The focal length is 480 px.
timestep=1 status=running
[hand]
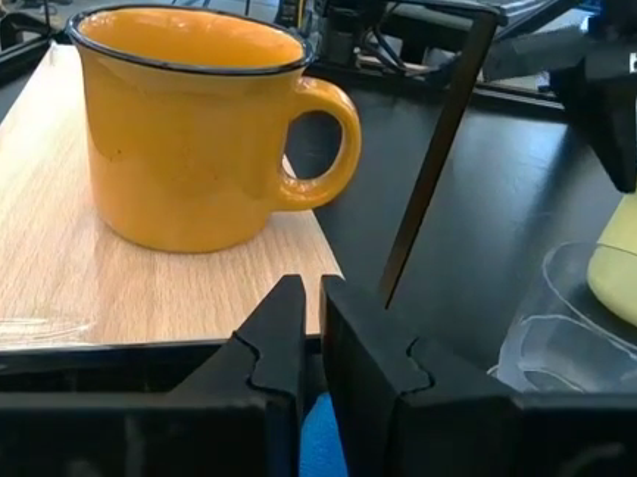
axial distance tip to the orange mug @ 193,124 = 10 centimeters
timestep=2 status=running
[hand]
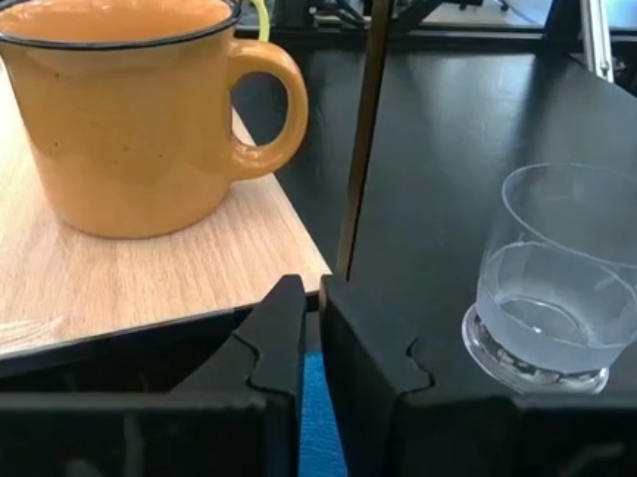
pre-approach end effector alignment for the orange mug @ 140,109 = left 6 centimeters / up 3 centimeters
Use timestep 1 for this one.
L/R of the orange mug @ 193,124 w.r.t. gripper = left
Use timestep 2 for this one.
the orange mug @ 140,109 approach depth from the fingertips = 10 centimeters
